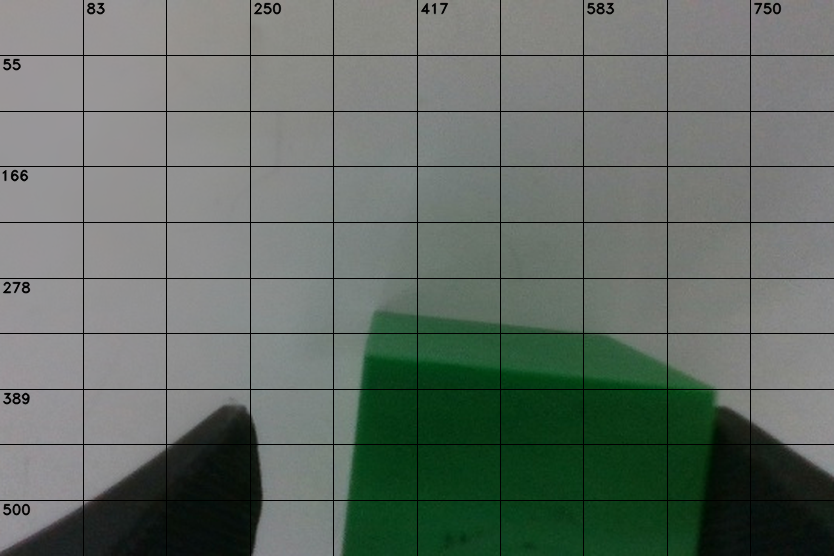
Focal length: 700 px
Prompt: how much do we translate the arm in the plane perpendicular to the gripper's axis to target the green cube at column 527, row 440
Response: 0.7 centimetres to the right, 1.3 centimetres up.

